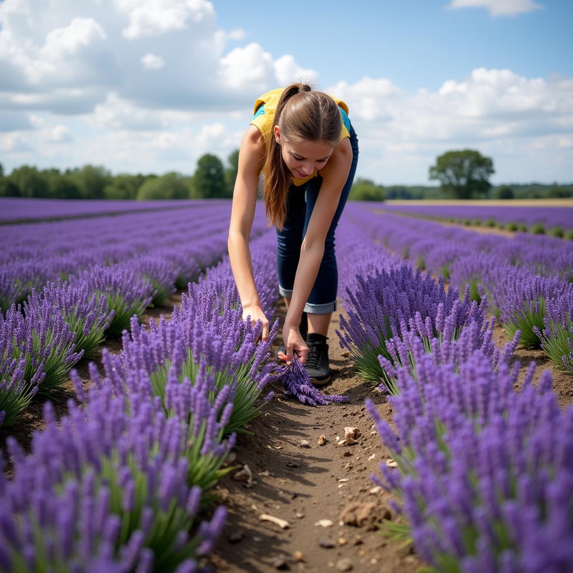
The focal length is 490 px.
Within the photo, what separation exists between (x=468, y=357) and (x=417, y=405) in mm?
415

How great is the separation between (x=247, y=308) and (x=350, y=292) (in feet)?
2.78

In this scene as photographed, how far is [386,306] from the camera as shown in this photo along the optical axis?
2.79 meters

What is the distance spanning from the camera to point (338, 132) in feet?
7.37

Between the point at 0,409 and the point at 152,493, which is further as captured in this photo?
the point at 0,409

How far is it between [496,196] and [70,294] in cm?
7569

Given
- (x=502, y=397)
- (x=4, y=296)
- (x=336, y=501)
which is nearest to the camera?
(x=502, y=397)

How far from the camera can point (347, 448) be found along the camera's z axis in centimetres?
215

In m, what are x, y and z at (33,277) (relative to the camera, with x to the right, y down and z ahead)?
(-2.41, -0.08, 4.63)

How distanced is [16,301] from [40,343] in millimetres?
2101

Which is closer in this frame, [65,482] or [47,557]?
[47,557]

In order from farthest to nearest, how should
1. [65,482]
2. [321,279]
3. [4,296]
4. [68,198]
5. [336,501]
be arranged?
[68,198]
[4,296]
[321,279]
[336,501]
[65,482]

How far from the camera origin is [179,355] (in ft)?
5.26

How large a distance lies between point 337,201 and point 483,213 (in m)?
24.0

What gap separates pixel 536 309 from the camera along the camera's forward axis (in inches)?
136

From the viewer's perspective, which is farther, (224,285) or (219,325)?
(224,285)

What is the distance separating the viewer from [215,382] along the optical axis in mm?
1729

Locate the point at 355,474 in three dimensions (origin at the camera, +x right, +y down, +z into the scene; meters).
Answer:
(0.27, 0.73, 1.90)

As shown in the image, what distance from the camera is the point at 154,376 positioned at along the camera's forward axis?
1.71m

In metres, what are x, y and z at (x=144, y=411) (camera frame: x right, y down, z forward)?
(-0.35, 0.31, 1.21)

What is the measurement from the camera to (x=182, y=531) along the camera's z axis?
41.3 inches

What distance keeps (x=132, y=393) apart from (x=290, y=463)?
31.7 inches

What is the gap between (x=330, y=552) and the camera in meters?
1.44
